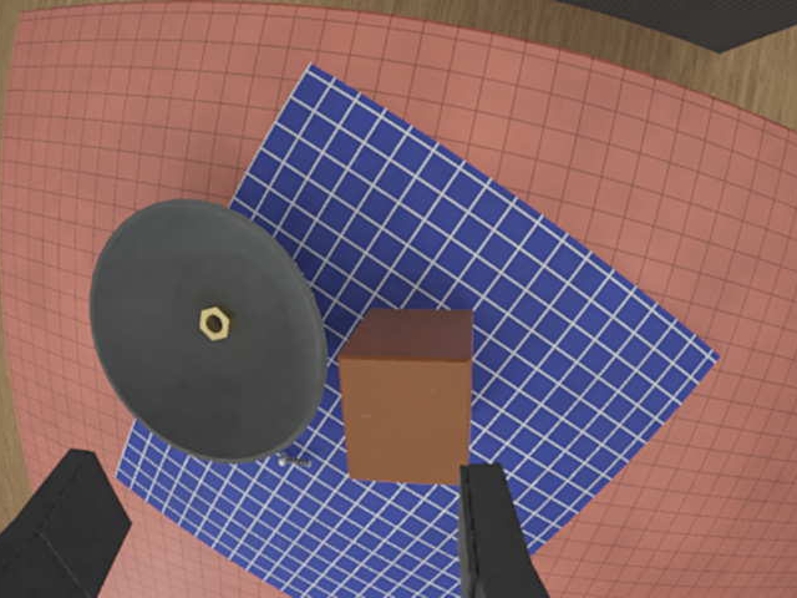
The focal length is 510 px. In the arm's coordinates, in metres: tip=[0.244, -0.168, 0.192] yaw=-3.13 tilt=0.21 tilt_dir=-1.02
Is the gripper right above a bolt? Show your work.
Bolt: pixel (293, 460)
Where the gripper would land: (391, 299)
Error right in the image: about -0.061 m
Error up in the image: about -0.092 m
Image right, in the arm's axes = (cos(yaw), sin(yaw)) = (cos(-3.13), sin(-3.13)) = (-1.000, -0.012)
Image up, in the arm's axes = (-sin(yaw), cos(yaw)) = (0.012, -1.000)
Move = error right * image right + error up * image up = -0.061 * (-1.000, -0.012) + (-0.092) * (0.012, -1.000) = (0.060, 0.093) m
Goal = tip + move = (0.244, -0.168) + (0.060, 0.093) = (0.304, -0.075) m
Length of the move = sqrt(0.060^2 + 0.093^2) = 0.111 m
Lined up (within 0.02 m)? 0.111 >= 0.02, so no
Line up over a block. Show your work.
Block: pixel (407, 395)
Where the gripper would land: (391, 299)
Error right in the image: about 0.016 m
Error up in the image: about -0.019 m
Image right, in the arm's axes = (cos(yaw), sin(yaw)) = (cos(-3.13), sin(-3.13)) = (-1.000, -0.012)
Image up, in the arm's axes = (-sin(yaw), cos(yaw)) = (0.012, -1.000)
Move = error right * image right + error up * image up = 0.016 * (-1.000, -0.012) + (-0.019) * (0.012, -1.000) = (-0.016, 0.019) m
Goal = tip + move = (0.244, -0.168) + (-0.016, 0.019) = (0.228, -0.149) m
Length of the move = sqrt((-0.016)^2 + 0.019^2) = 0.025 m
Lined up before the move (within 0.02 m)? 0.025 >= 0.02, so no
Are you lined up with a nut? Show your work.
Nut: pixel (211, 324)
Where the gripper would land: (391, 299)
Error right in the image: about -0.096 m
Error up in the image: about -0.011 m
Image right, in the arm's axes = (cos(yaw), sin(yaw)) = (cos(-3.13), sin(-3.13)) = (-1.000, -0.012)
Image up, in the arm's axes = (-sin(yaw), cos(yaw)) = (0.012, -1.000)
Move = error right * image right + error up * image up = -0.096 * (-1.000, -0.012) + (-0.011) * (0.012, -1.000) = (0.096, 0.012) m
Goal = tip + move = (0.244, -0.168) + (0.096, 0.012) = (0.340, -0.156) m
Length of the move = sqrt(0.096^2 + 0.012^2) = 0.097 m
Lined up (within 0.02 m)? 0.097 >= 0.02, so no
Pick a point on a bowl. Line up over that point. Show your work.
Bowl: pixel (169, 349)
Where the gripper would land: (391, 299)
Error right in the image: about -0.125 m
Error up in the image: about -0.026 m
Image right, in the arm's axes = (cos(yaw), sin(yaw)) = (cos(-3.13), sin(-3.13)) = (-1.000, -0.012)
Image up, in the arm's axes = (-sin(yaw), cos(yaw)) = (0.012, -1.000)
Move = error right * image right + error up * image up = -0.125 * (-1.000, -0.012) + (-0.026) * (0.012, -1.000) = (0.125, 0.028) m
Goal = tip + move = (0.244, -0.168) + (0.125, 0.028) = (0.369, -0.140) m
Length of the move = sqrt(0.125^2 + 0.028^2) = 0.128 m
Lined up before the move (within 0.02 m)? 0.128 >= 0.02, so no
